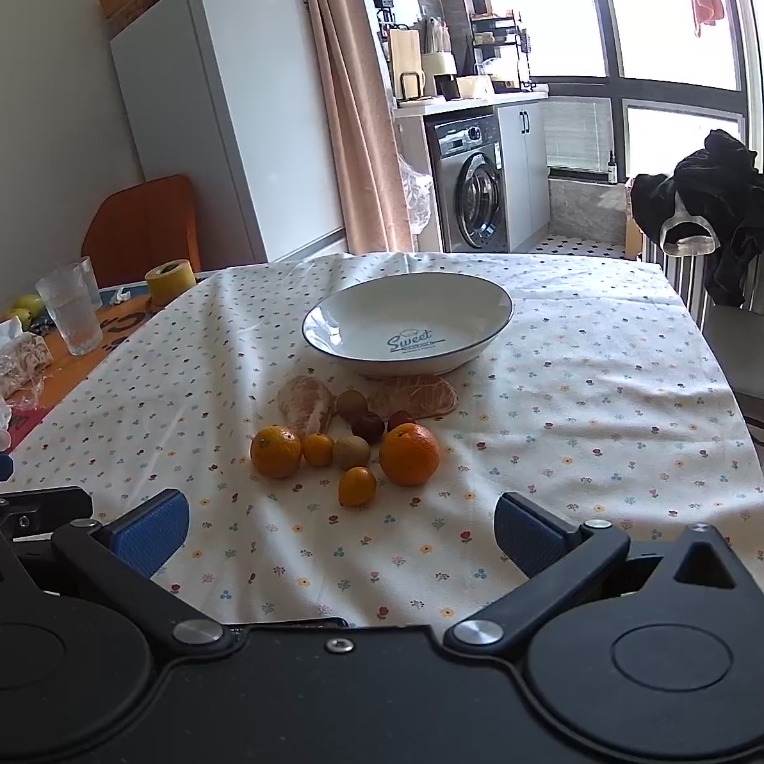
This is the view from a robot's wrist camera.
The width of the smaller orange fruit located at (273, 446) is 0.038 m.
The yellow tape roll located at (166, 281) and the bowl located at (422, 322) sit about 0.439 m from each other.
